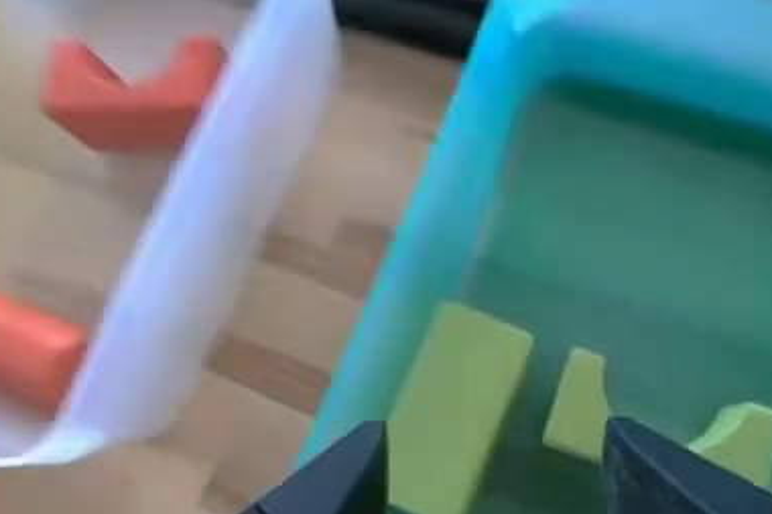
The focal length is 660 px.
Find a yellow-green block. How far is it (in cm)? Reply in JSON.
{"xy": [466, 370], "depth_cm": 19.4}
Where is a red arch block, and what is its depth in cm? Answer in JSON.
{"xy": [129, 118], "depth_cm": 23.4}
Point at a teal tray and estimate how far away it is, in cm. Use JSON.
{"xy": [705, 185], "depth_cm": 22.6}
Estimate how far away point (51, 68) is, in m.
0.24
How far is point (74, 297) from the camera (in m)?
0.25
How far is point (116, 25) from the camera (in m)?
0.28
